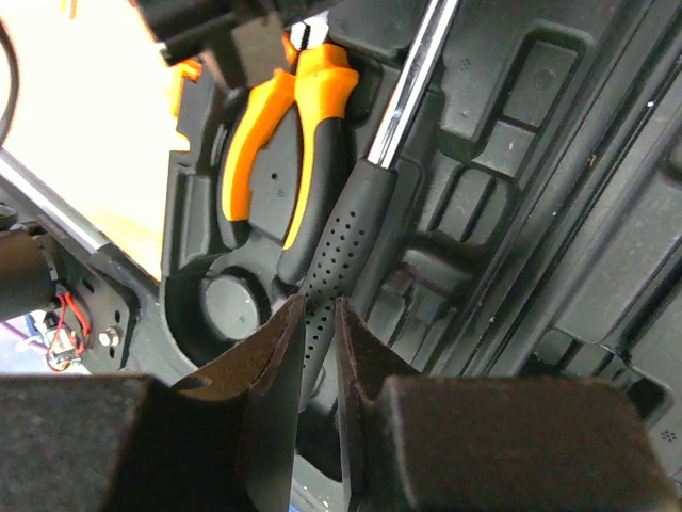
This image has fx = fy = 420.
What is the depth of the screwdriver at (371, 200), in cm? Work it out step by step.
Real size ≈ 1.6 cm
Edge pixels: (343, 189), (387, 207)
Size in the image = √((387 − 343)² + (207 − 189)²) = 48 px
Distance from the camera = focal length × real size ÷ size in the image = 420 × 1.6 ÷ 48 = 14.0 cm
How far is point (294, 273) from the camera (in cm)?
17.3
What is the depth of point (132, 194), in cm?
25.6
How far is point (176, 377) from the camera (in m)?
0.280
